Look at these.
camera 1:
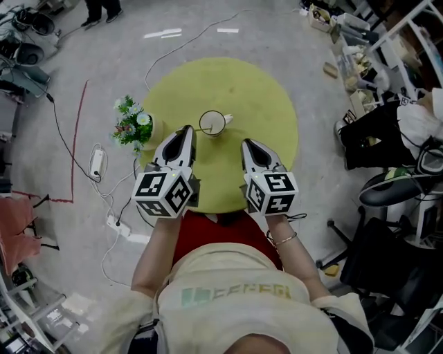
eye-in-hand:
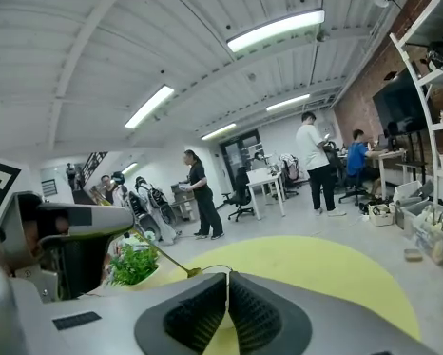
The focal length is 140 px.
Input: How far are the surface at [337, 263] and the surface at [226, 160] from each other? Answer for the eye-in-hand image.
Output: Straight-line distance, the surface at [337, 263] to the surface at [226, 160]: 5.85 m.
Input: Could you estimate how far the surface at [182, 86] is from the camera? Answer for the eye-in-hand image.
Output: Looking through the camera, the surface at [182, 86] is about 2.80 m away.
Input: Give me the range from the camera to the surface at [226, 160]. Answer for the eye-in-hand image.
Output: Relative to the camera, the surface at [226, 160] sits at a depth of 6.02 m.
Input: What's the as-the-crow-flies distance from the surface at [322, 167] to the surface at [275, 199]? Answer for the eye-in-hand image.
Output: A string stretched from the surface at [322, 167] to the surface at [275, 199] would measure 2.36 m.
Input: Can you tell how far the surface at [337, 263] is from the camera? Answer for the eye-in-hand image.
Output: The surface at [337, 263] appears at a camera distance of 0.24 m.
